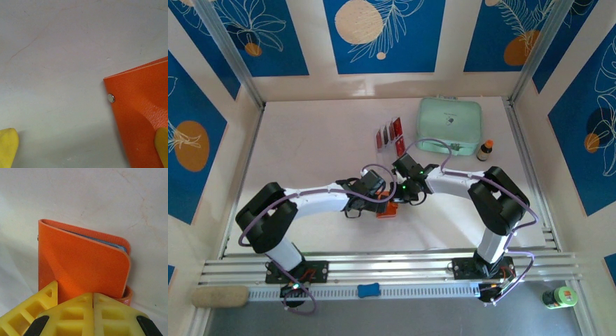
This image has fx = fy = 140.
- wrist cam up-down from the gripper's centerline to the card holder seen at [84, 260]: Up 24 mm
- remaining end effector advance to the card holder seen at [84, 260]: 10 mm
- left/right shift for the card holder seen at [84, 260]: Left 5 mm
